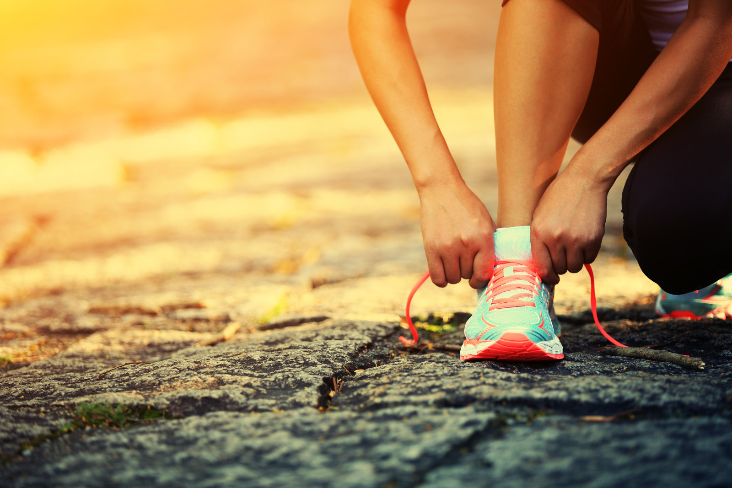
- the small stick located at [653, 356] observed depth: 79 cm
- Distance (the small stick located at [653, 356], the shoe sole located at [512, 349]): 15 cm
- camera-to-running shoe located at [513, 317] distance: 78 cm
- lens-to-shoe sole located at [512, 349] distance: 76 cm
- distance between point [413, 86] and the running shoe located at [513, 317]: 28 cm
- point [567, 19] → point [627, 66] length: 16 cm
